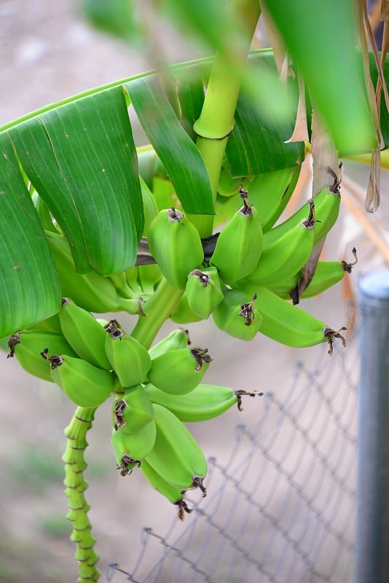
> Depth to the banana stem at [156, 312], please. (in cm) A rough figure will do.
111
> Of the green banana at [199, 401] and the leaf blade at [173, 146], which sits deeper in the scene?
green banana
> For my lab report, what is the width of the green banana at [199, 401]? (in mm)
46
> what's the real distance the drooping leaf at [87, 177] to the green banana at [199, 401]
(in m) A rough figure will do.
0.35
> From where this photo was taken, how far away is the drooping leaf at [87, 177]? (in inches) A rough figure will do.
39
